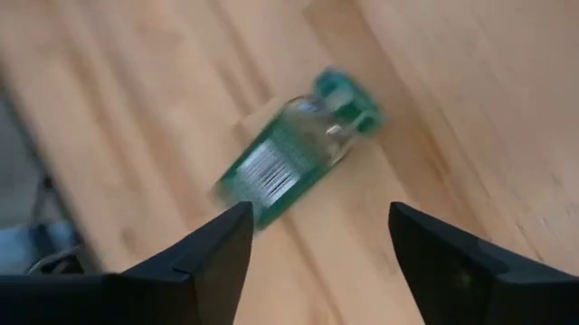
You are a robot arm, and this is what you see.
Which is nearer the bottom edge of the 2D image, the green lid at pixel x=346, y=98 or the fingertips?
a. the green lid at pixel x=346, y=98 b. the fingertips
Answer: b. the fingertips
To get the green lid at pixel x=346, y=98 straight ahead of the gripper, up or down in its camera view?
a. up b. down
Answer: a. up
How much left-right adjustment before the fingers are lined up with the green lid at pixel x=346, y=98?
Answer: right: 0.6 in
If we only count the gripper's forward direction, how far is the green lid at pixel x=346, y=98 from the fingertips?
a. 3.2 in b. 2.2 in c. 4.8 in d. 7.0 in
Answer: b. 2.2 in
